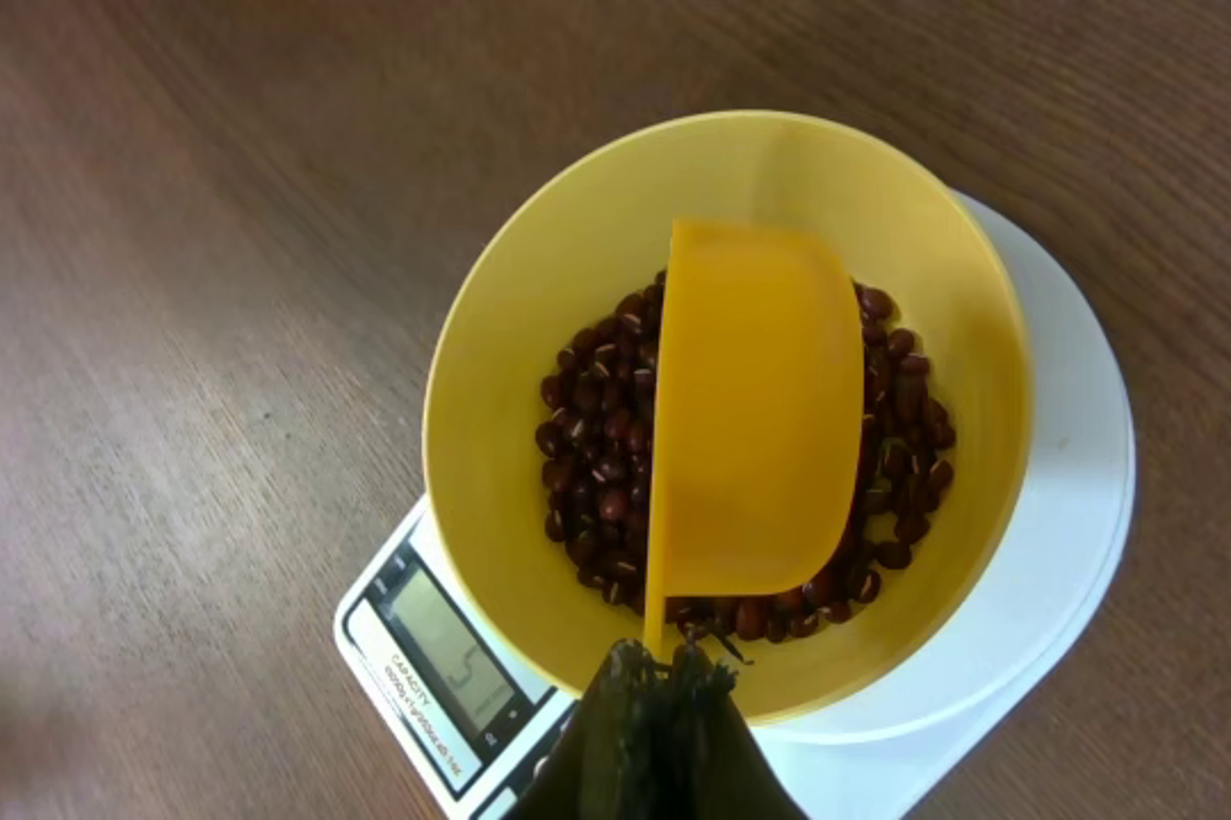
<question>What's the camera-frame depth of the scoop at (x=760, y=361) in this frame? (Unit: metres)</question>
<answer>It's 0.107 metres away.</answer>
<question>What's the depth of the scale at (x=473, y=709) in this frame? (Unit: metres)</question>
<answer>It's 0.211 metres away.</answer>
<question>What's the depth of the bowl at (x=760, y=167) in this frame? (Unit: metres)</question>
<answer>It's 0.159 metres away.</answer>
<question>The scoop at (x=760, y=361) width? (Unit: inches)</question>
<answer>About 1.2 inches.</answer>
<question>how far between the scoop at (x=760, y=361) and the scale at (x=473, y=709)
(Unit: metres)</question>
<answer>My estimate is 0.156 metres.</answer>
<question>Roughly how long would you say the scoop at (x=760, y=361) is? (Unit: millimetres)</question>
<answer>That's around 56 millimetres.</answer>
